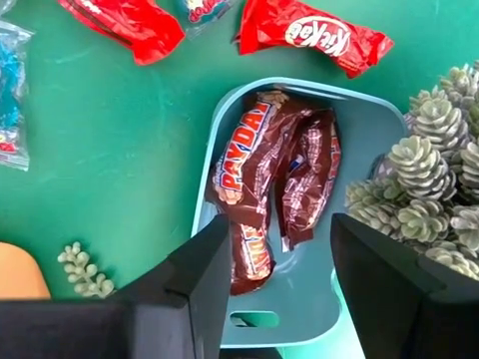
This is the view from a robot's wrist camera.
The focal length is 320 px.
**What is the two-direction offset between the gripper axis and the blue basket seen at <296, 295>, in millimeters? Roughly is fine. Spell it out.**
right twenty-three millimetres, then down one hundred four millimetres

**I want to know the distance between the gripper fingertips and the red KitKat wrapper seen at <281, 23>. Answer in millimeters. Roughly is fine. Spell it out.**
one hundred sixteen millimetres

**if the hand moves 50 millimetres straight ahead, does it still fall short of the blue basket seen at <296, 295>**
yes

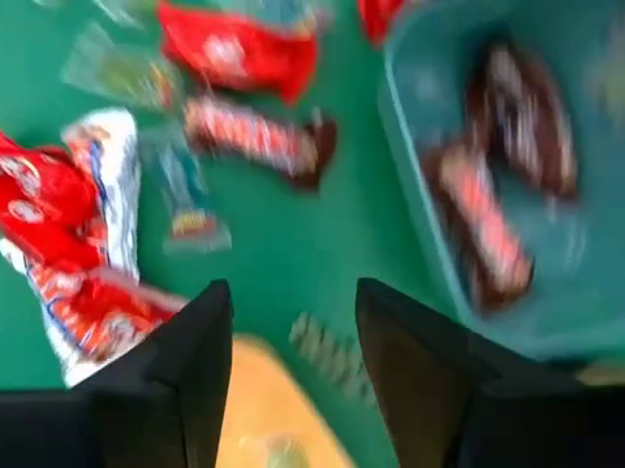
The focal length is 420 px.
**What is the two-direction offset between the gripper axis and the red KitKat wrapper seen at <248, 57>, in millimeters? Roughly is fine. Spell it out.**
left thirteen millimetres, then up sixty-three millimetres

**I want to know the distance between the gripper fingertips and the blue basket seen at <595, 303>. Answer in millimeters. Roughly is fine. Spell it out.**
one hundred sixty-seven millimetres

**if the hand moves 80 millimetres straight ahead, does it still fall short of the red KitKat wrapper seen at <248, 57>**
yes

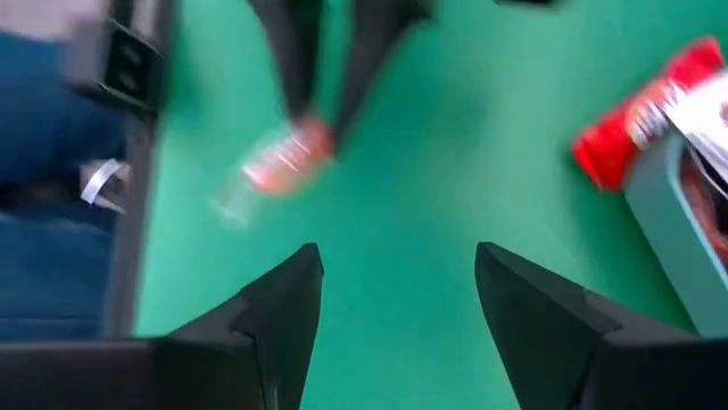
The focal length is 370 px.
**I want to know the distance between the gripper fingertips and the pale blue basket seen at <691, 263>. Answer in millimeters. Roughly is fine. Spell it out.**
one hundred forty-seven millimetres

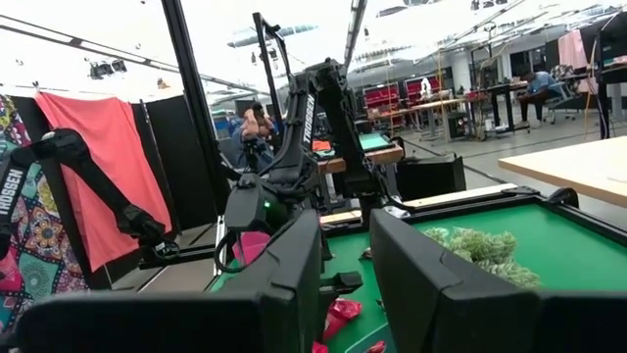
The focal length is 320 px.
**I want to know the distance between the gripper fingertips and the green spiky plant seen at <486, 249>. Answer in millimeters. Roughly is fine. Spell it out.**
two hundred sixty-two millimetres

